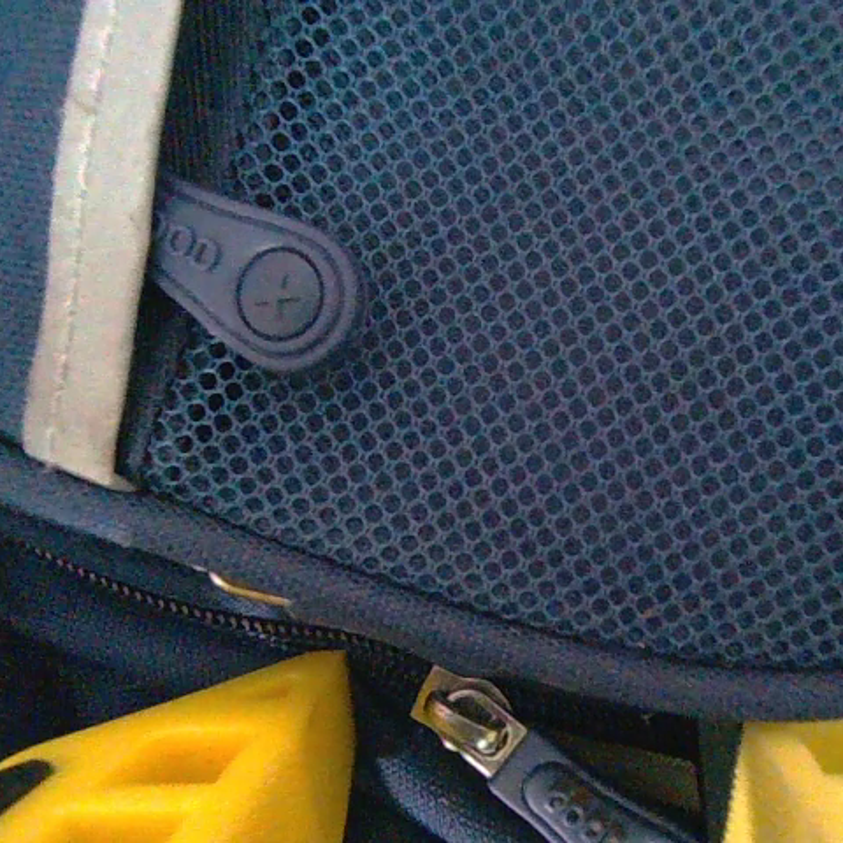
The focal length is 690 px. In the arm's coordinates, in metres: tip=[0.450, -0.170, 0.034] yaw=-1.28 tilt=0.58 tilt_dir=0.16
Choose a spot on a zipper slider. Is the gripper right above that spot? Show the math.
Zipper slider: at (571, 806)
Going straight down, the gripper lands at: (530, 678)
Offset right in the image ≈ 0.005 m
Offset up in the image ≈ -0.013 m
Image right, in the arm's axes = (cos(yaw), sin(yaw)) = (cos(-1.28), sin(-1.28)) = (0.287, -0.958)
Image up, in the arm's axes = (-sin(yaw), cos(yaw)) = (0.958, 0.287)
Move = offset right × image right + offset up × image up = 0.005 × (0.287, -0.958) + (-0.013) × (0.958, 0.287) = (-0.011, -0.009) m
Target = tip + move = (0.450, -0.170) + (-0.011, -0.009) = (0.439, -0.179) m
Length of the move = √((-0.011)² + (-0.009)²) = 0.014 m
Lined up (within 0.02 m)? 0.014 < 0.02, so yes
